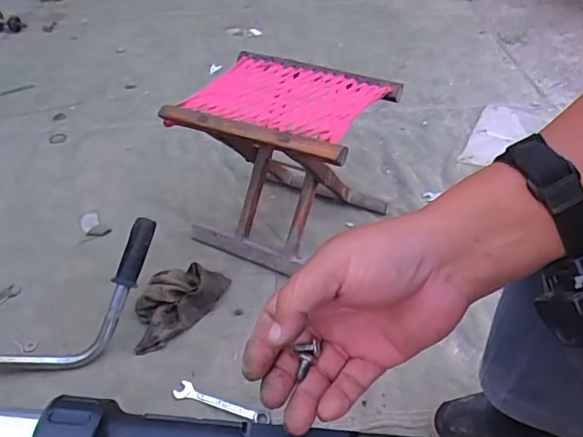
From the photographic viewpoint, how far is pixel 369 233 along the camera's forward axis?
11.18 inches

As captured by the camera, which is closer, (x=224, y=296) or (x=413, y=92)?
(x=224, y=296)

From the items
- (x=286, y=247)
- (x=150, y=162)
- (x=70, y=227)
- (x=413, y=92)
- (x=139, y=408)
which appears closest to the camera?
(x=139, y=408)

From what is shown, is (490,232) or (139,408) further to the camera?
(139,408)

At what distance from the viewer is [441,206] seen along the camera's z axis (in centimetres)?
29.4

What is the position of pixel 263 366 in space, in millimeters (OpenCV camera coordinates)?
(-16, 88, 300)

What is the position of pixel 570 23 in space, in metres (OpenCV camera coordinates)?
(0.884, -0.617, 1.587)

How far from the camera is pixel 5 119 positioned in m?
1.45

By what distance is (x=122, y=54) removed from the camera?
172.5 centimetres

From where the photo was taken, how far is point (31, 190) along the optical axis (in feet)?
3.79

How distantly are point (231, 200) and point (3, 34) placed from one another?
4.642ft

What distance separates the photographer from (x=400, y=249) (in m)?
0.27

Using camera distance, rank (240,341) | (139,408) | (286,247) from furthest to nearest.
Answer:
(286,247), (240,341), (139,408)

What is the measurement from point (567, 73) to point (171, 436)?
1.48 m

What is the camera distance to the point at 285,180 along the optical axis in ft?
3.59

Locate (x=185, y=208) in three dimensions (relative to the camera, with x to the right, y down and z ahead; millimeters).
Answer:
(-230, -21, 1106)

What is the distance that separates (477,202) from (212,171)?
988 millimetres

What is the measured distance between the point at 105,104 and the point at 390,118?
809mm

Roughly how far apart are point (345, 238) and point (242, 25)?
5.919ft

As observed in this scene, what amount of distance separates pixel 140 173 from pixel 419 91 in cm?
78.3

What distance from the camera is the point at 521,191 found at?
0.28 meters

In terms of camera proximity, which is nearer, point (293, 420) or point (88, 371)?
point (293, 420)

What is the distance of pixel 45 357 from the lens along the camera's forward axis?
0.80m
